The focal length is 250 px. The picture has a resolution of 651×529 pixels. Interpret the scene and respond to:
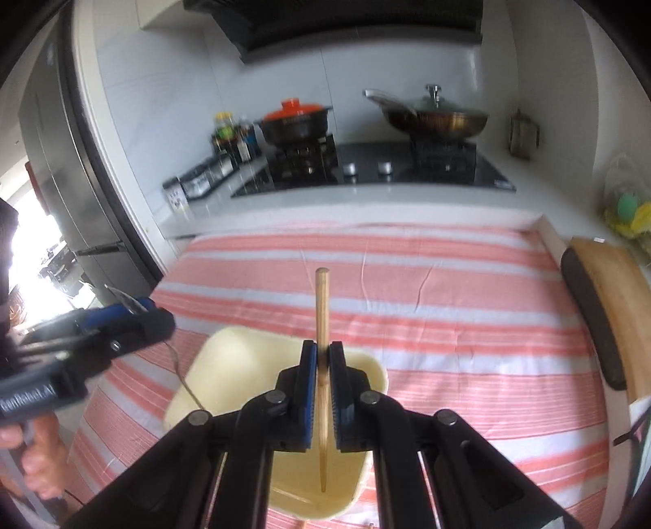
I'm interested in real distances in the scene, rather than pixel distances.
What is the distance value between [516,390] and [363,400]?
0.902 feet

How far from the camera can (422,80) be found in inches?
25.12

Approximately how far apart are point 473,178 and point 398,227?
26.4 cm

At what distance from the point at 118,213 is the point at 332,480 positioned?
0.833m

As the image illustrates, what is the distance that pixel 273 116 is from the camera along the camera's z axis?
1.965 ft

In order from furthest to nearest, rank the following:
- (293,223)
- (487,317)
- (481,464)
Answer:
1. (293,223)
2. (487,317)
3. (481,464)

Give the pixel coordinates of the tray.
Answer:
[240,354]

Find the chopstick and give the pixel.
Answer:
(322,305)

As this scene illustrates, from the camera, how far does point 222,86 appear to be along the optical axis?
77.4 centimetres

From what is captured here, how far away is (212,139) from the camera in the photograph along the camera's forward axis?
82.8 centimetres

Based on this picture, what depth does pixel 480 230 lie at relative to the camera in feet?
1.402

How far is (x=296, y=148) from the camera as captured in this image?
67.6 cm

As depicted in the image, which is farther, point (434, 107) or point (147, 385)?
point (434, 107)

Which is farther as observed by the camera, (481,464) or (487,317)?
(487,317)

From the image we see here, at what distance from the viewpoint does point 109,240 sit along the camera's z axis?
68.2cm

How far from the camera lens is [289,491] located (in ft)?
0.609

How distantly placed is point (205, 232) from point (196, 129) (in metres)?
0.486

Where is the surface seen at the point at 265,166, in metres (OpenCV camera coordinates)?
(-0.197, -0.403, 0.801)

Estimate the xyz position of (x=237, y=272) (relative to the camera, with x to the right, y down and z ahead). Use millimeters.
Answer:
(-165, -18, 473)
